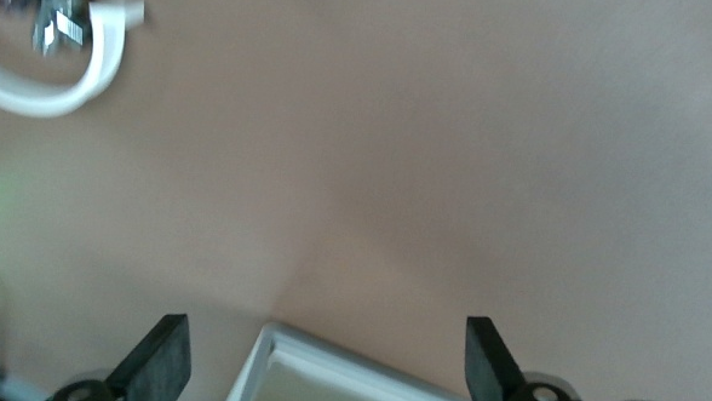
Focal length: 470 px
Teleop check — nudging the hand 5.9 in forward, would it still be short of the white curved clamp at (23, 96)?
Yes
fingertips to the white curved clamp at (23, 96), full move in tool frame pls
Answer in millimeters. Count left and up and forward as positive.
(254, 98, 213)
